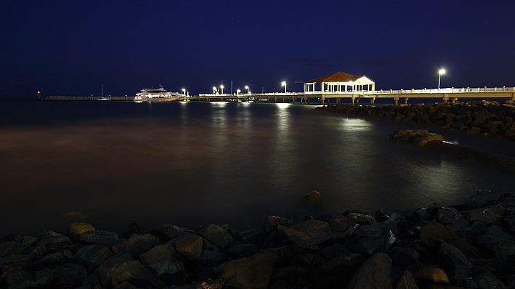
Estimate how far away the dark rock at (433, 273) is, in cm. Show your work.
Opposite edges: (417, 271), (450, 281)
Physical size ≈ 35.9 cm
Size in the image = √((450 - 417)² + (281 - 271)²) = 34 px
Focal length ≈ 320 px
Distance = focal length · physical size / size in the image = 320 · 35.9 / 34 = 337.9 cm
